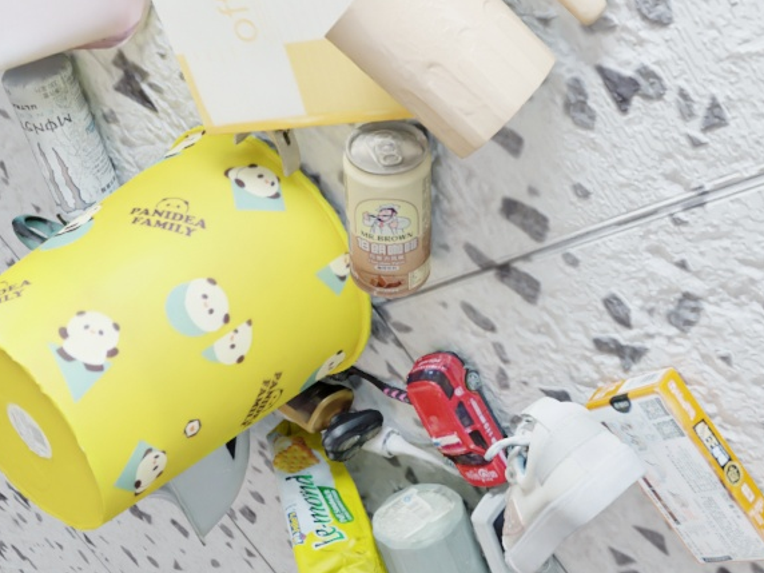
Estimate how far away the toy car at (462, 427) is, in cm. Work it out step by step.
Edges: (424, 354), (498, 485)
Physical size across the view ≈ 11.8 cm
Size in the image = √((498 - 424)² + (485 - 354)²) = 150 px
Focal length ≈ 1230 px
Depth = focal length × physical size / size in the image = 1230 × 11.8 / 150 = 96.8 cm
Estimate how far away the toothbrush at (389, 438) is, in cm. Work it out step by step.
Edges: (336, 436), (452, 462)
Physical size across the view ≈ 10.5 cm
Size in the image = √((452 - 336)² + (462 - 436)²) = 119 px
Depth = focal length × physical size / size in the image = 1230 × 10.5 / 119 = 108.5 cm
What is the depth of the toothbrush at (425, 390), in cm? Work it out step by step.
Edges: (349, 368), (488, 459)
Physical size across the view ≈ 13.8 cm
Size in the image = √((488 - 349)² + (459 - 368)²) = 166 px
Depth = focal length × physical size / size in the image = 1230 × 13.8 / 166 = 102.3 cm
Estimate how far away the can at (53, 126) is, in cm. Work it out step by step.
Edges: (32, 61), (92, 205)
Physical size across the view ≈ 13.2 cm
Size in the image = √((92 - 32)² + (205 - 61)²) = 156 px
Depth = focal length × physical size / size in the image = 1230 × 13.2 / 156 = 104.1 cm
